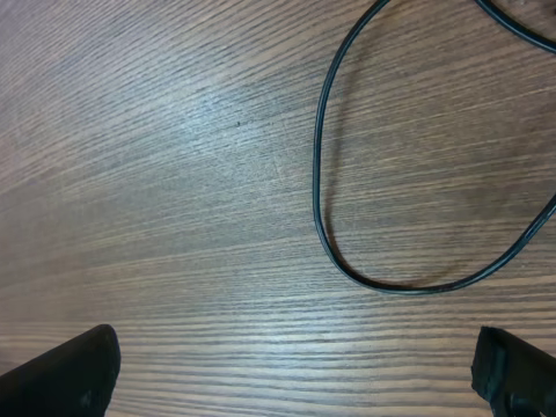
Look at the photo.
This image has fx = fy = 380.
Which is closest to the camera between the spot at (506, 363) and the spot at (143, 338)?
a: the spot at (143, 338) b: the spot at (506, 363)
b
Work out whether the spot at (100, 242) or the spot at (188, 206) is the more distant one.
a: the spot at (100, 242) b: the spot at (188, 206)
a
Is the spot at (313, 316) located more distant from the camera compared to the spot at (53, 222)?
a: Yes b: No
b
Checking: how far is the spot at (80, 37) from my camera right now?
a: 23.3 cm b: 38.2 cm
a
